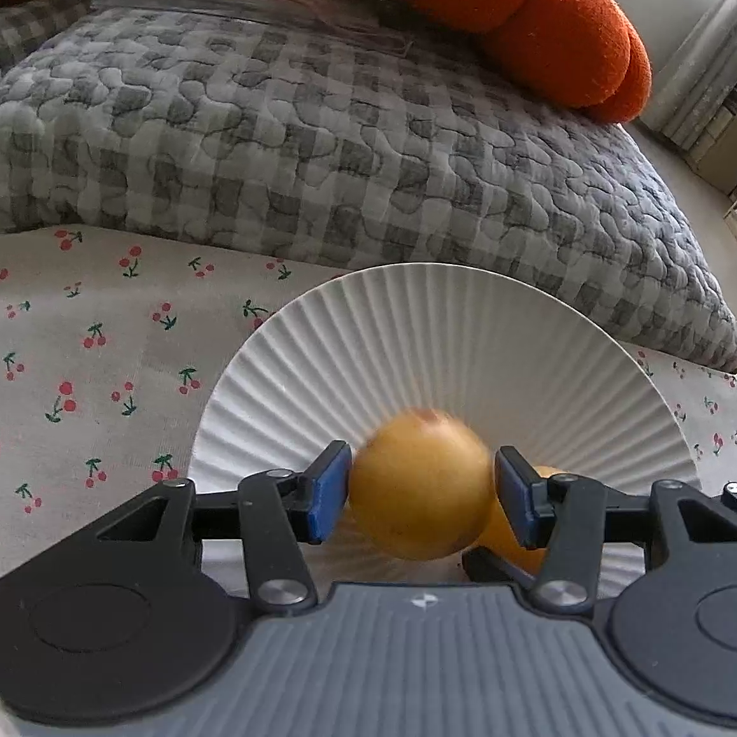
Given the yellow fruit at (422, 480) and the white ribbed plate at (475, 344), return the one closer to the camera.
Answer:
The yellow fruit.
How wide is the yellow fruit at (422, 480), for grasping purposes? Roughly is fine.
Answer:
Approximately 5 cm.
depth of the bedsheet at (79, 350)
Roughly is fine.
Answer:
Approximately 17 cm.
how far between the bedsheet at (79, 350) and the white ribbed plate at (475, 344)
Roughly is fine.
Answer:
Approximately 18 cm.
